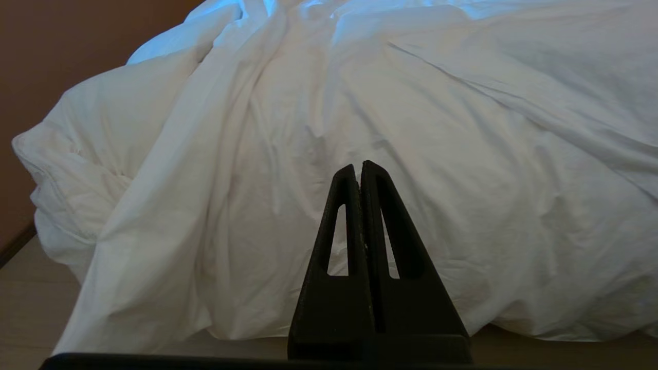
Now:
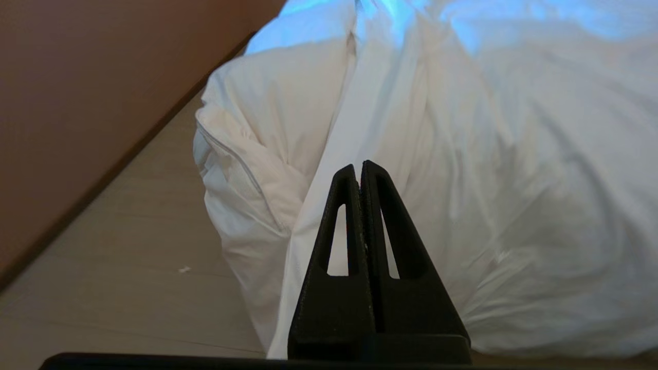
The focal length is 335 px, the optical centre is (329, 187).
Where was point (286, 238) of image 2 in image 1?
[92, 245]
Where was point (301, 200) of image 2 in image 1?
[112, 208]
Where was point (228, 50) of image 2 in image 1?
hidden
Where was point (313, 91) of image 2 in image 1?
[144, 103]
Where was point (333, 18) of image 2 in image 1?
[195, 30]
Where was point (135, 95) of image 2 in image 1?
hidden
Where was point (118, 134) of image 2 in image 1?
hidden
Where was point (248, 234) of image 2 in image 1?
[62, 243]
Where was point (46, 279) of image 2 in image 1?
out of view
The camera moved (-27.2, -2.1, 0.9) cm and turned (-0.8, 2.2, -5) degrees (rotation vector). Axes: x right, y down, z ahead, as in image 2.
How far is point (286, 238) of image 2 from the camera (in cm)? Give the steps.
Match in image 1: (92, 245)
Lens distortion: small
Corrected for the turn = (92, 245) rotated by (0.8, -2.2, 5) degrees = (69, 220)
Disparity in x = 69 − 286 = -217 px
Pixels from centre = 69 − 329 = -260 px
Depth = (focal length × move right − pixels from centre × move ahead) ÷ disparity = (335 × (-27.2) − (-260) × 0.9) ÷ (-217) = (-9112 − (-234)) ÷ (-217) = -8878 ÷ (-217) = 40.9 cm
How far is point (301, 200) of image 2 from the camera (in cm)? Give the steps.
Match in image 1: (112, 208)
Lens distortion: small
Corrected for the turn = (112, 208) rotated by (0.8, -2.2, 5) degrees = (93, 184)
Disparity in x = 93 − 301 = -208 px
Pixels from centre = 93 − 329 = -236 px
Depth = (focal length × move right − pixels from centre × move ahead) ÷ disparity = (335 × (-27.2) − (-236) × 0.9) ÷ (-208) = (-9112 − (-212.4)) ÷ (-208) = -8899.6 ÷ (-208) = 42.8 cm
